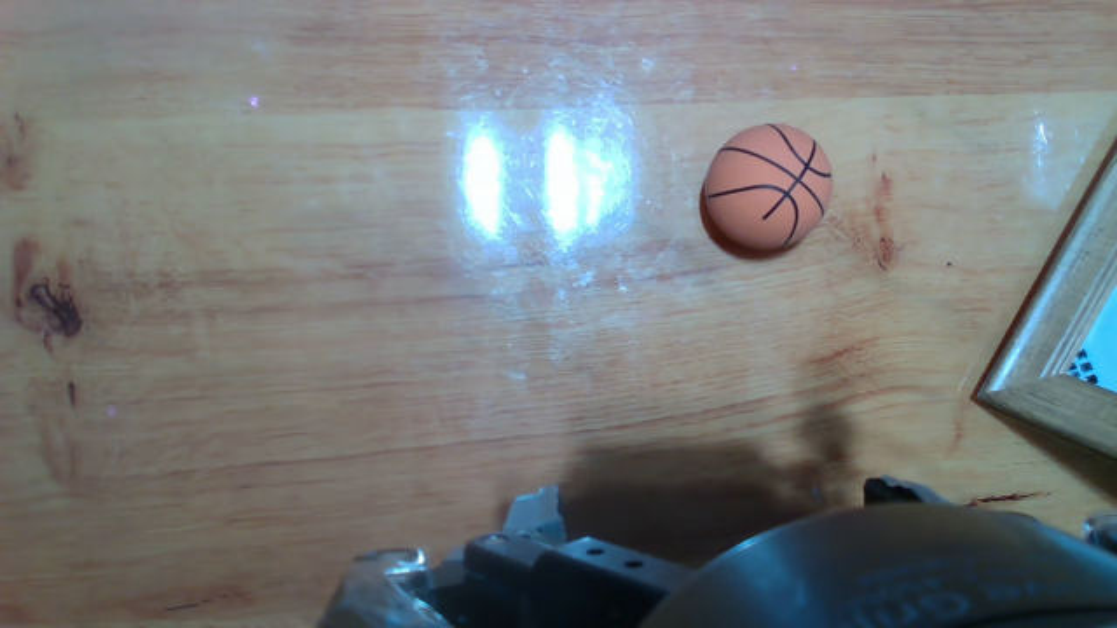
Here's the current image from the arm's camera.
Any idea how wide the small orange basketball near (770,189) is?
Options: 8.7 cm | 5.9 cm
5.9 cm
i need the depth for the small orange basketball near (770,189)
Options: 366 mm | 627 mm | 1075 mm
366 mm
